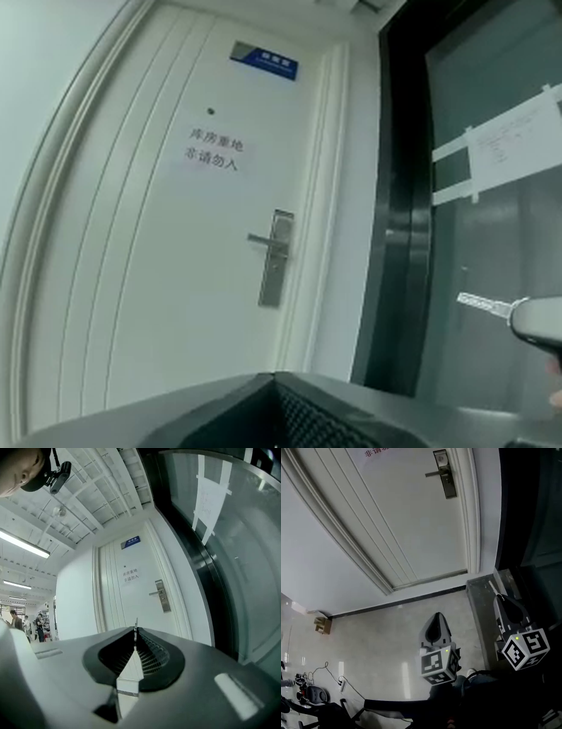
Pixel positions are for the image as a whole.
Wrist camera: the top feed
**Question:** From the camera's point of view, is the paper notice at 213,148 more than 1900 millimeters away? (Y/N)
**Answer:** N

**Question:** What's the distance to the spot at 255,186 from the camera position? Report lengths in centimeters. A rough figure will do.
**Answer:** Estimated at 90 centimeters.

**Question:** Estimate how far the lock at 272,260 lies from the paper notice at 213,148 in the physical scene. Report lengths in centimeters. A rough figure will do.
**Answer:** They're about 45 centimeters apart.

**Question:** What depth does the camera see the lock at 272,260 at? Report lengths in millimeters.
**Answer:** The depth is 856 millimeters.

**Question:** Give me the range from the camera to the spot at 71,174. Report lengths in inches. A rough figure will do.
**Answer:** Roughly 29 inches.

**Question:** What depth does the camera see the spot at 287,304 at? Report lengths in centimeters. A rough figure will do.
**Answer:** Maybe 83 centimeters.

